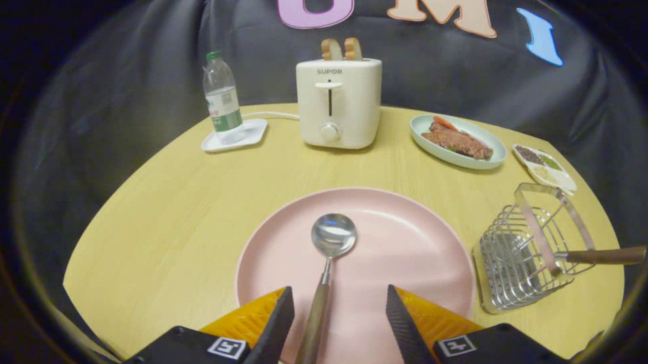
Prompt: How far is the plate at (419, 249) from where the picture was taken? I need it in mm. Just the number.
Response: 200

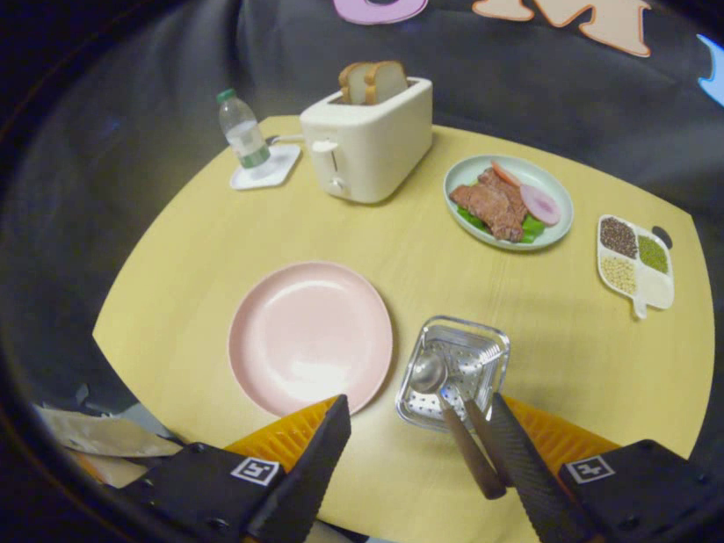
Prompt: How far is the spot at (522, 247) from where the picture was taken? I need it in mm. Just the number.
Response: 320

